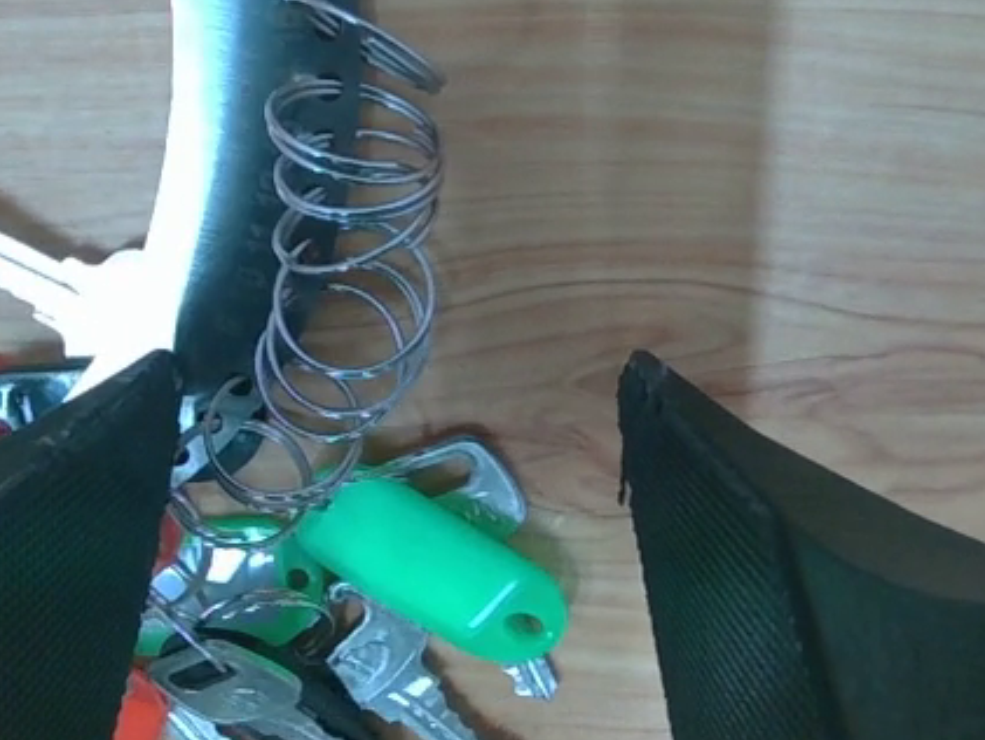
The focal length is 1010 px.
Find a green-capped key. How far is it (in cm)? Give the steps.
Location: (387, 539)
Endpoints: (326, 505), (557, 639)
Size in the image = sqrt((557 - 326)^2 + (639 - 505)^2) = 267 px
True size: about 4.3 cm
Distance = focal length * true size / size in the image = 1010 * 4.3 / 267 = 16.3 cm
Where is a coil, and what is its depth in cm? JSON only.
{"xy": [361, 195], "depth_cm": 14.5}
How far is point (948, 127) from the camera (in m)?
0.14
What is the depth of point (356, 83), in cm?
13.8
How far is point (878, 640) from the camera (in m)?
0.06
